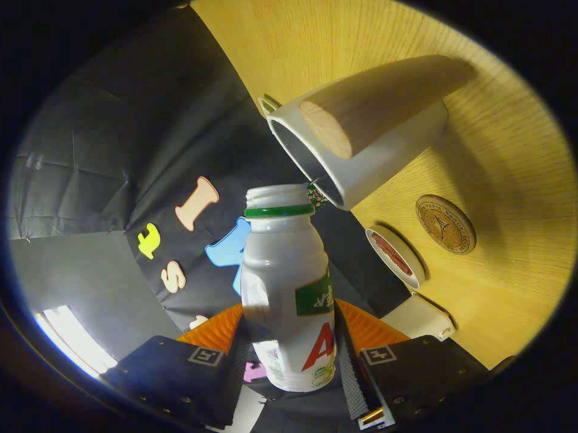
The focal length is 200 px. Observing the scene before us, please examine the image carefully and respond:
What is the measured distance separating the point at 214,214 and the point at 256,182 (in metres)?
0.27

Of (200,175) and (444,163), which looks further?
(200,175)

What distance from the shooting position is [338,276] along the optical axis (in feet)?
2.44

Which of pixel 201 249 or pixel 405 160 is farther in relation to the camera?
pixel 201 249

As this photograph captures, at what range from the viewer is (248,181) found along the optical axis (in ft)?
2.79

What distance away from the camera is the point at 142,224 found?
0.98 meters

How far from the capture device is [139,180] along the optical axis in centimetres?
81.3

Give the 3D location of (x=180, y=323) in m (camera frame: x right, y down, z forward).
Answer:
(-0.740, 0.808, 0.982)

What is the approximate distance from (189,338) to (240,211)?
31.99 inches

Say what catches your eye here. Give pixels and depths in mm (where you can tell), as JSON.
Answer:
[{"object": "coaster", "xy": [445, 224], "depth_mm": 149}, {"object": "bottle", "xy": [286, 288], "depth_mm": 91}, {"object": "table", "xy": [508, 150]}]

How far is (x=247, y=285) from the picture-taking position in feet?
0.33

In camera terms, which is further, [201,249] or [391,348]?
[201,249]

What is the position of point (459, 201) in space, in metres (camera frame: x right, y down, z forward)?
(0.139, -0.017, 0.116)

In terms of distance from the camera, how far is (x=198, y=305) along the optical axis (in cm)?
93.3

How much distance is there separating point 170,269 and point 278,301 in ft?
3.81

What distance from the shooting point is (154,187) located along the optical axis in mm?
906

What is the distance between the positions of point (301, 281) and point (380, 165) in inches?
2.89

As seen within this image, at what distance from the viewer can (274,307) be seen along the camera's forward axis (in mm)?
90
